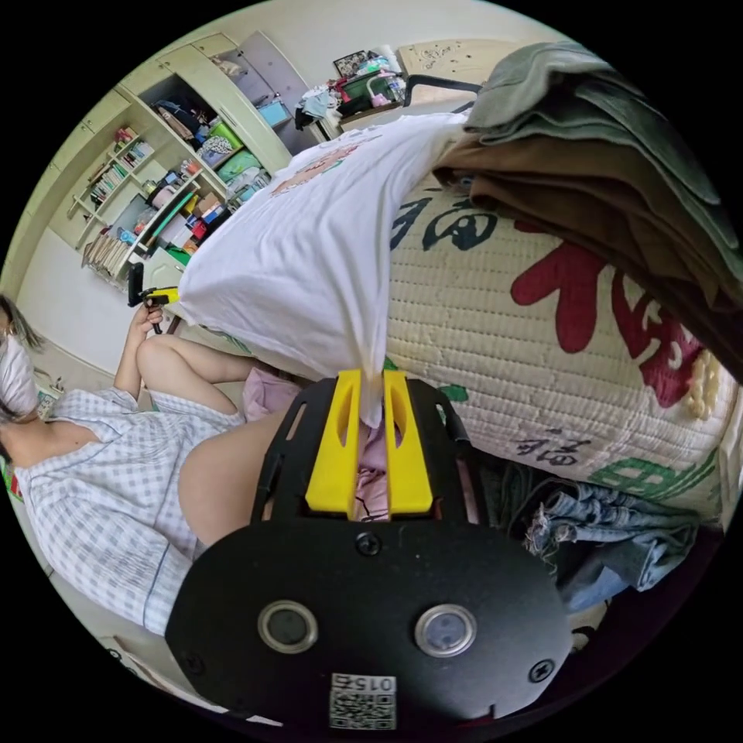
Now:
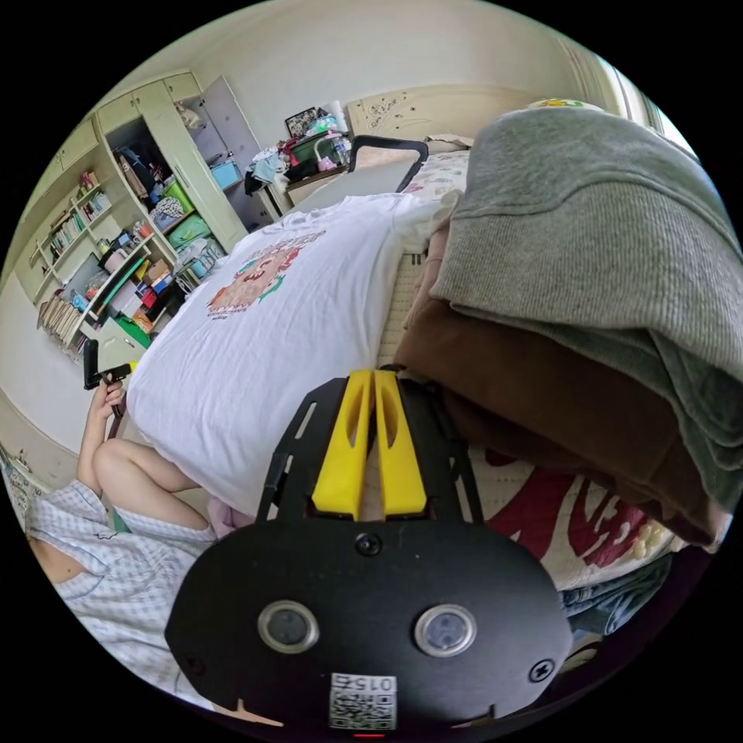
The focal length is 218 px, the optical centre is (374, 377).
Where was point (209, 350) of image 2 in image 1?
[270, 211]
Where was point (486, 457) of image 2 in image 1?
[514, 226]
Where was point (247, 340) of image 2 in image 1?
[308, 194]
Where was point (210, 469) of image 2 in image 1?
[259, 273]
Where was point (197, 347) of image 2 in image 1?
[258, 216]
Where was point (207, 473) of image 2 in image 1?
[253, 280]
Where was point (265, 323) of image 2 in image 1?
[326, 182]
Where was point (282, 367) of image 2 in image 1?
[339, 195]
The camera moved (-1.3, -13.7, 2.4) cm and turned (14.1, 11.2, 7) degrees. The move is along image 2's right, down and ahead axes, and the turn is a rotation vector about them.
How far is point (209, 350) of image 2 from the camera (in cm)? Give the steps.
Same point in image 1: (270, 211)
Lens distortion: too large to triangulate
Depth by eye ≈ 26.5 cm
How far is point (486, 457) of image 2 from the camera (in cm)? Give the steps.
Same point in image 1: (514, 226)
Lens distortion: too large to triangulate
Depth by eye ≈ 12.9 cm
